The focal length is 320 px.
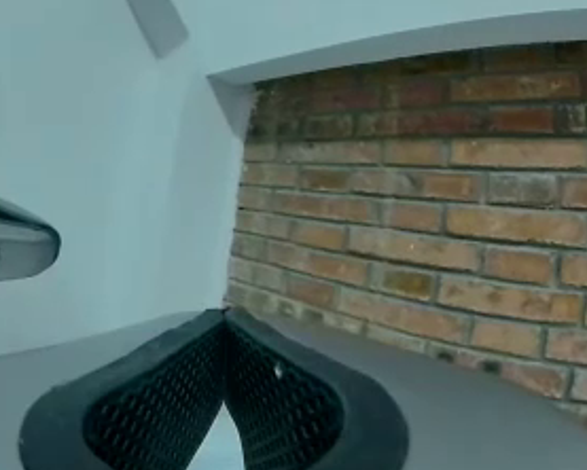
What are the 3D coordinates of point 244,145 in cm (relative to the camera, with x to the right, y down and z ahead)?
(-12.0, -22.8, 78.6)

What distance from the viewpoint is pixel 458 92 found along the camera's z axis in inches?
20.83

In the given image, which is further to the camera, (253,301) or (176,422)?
(253,301)

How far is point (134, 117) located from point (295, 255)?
0.502 meters

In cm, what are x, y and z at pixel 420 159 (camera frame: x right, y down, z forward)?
(23.5, -12.8, 57.4)

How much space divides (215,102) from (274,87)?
0.158 metres

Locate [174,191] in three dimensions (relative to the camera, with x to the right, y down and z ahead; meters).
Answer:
(-0.255, -0.089, 0.656)

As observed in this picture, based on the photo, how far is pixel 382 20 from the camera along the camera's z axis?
0.443 meters

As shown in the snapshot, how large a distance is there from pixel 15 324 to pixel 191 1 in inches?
33.17

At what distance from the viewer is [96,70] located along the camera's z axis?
0.558 m

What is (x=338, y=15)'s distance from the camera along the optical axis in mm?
482

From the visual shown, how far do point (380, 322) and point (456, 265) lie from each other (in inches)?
6.59

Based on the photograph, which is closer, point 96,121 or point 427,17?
point 427,17

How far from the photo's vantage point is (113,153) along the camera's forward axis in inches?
25.31

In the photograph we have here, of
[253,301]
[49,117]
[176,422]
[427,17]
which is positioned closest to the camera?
[176,422]

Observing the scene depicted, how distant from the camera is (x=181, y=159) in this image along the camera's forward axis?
651mm

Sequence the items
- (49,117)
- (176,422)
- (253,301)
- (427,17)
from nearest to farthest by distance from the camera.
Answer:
(176,422) → (427,17) → (49,117) → (253,301)

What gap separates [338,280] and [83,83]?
689 millimetres

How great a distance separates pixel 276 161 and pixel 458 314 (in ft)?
1.580

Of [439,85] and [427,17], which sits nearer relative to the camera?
[427,17]

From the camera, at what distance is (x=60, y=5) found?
1.458ft

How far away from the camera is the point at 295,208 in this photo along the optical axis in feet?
2.327

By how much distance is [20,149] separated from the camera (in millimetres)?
470
